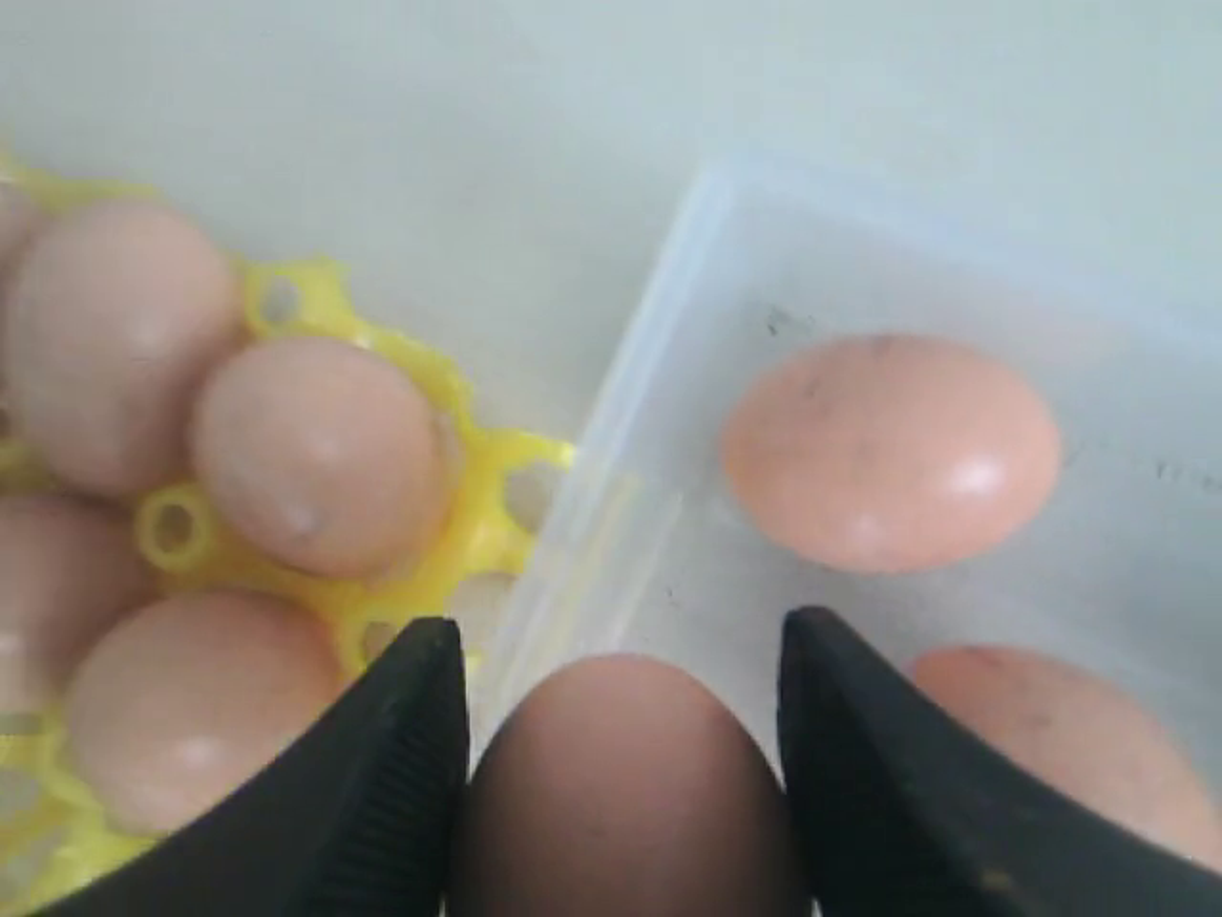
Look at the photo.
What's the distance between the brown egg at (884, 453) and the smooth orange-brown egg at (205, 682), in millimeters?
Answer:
125
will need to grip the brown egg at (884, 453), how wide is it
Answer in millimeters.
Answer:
60
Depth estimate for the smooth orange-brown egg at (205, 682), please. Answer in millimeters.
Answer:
167
